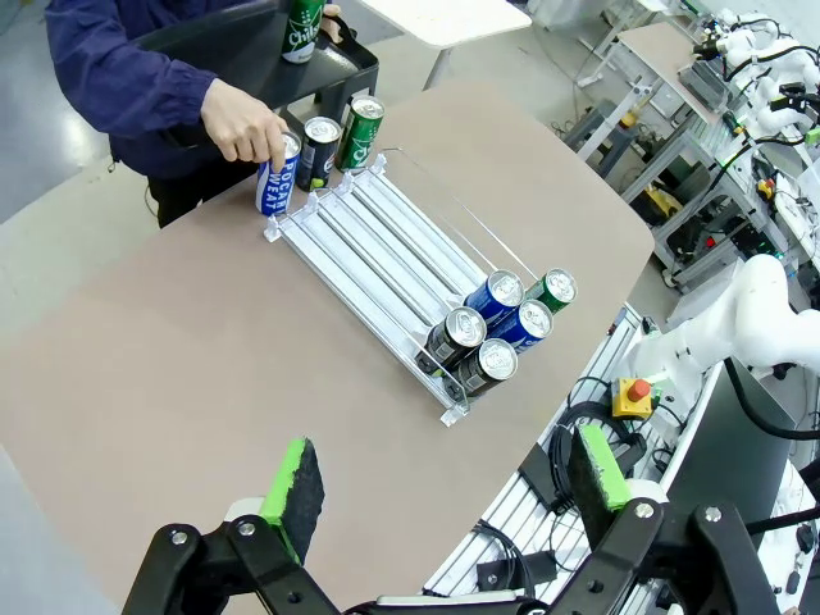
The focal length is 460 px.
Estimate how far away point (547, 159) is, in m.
0.949
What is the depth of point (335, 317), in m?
0.633
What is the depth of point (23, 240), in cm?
130.6
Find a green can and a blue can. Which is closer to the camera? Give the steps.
Green can: at (365, 115), depth ~ 63.0 cm
Blue can: at (500, 295), depth ~ 55.8 cm
Comparison: 55.8 < 63.0
Closer to the camera: blue can
